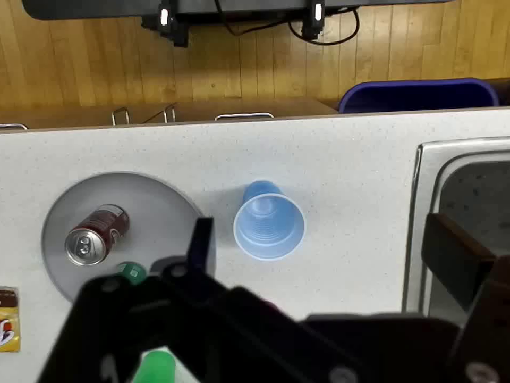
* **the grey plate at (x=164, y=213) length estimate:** 243 mm
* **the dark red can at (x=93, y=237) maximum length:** 109 mm
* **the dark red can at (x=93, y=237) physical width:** 53 mm
